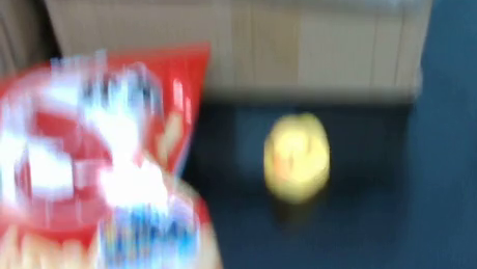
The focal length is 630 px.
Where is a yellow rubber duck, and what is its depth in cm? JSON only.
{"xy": [297, 157], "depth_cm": 42.8}
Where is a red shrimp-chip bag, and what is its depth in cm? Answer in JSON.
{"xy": [99, 189], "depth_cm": 34.7}
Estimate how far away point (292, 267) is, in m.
0.40
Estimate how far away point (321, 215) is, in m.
0.43
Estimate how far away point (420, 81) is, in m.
0.55
